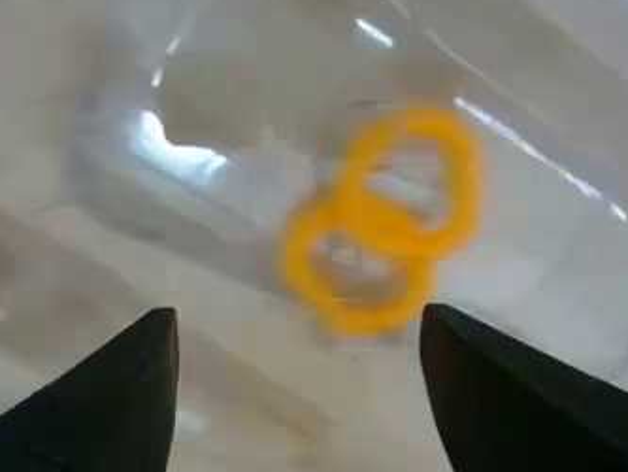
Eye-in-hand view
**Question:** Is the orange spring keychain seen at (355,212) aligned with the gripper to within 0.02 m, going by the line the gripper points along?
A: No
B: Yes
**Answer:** A

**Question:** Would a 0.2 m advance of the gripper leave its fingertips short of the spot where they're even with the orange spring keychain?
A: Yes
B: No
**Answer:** B

